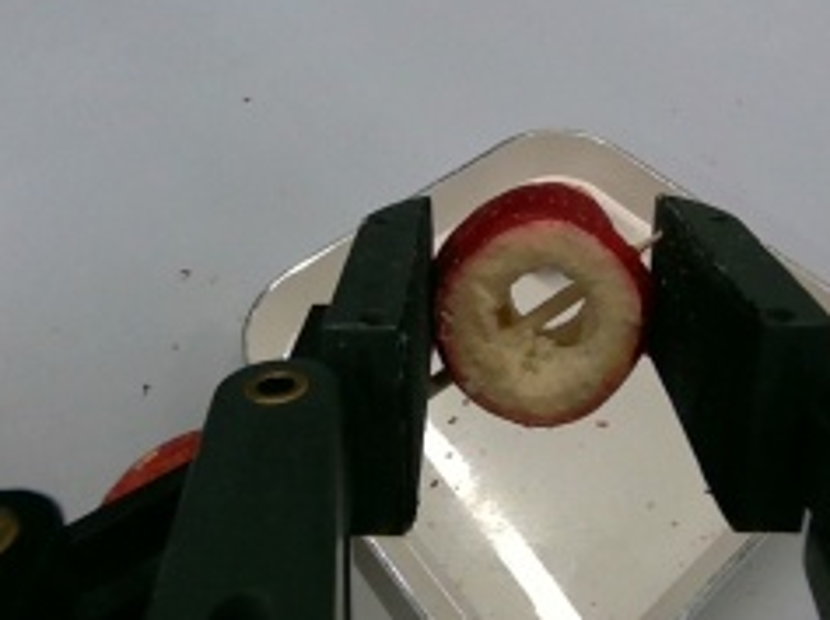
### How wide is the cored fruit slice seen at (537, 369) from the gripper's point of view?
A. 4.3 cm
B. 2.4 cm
B

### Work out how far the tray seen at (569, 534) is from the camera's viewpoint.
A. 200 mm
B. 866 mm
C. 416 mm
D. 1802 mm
A

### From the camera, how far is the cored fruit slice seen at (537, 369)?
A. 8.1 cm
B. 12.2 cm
A

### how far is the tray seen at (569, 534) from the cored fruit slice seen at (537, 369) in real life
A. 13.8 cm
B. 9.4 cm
A

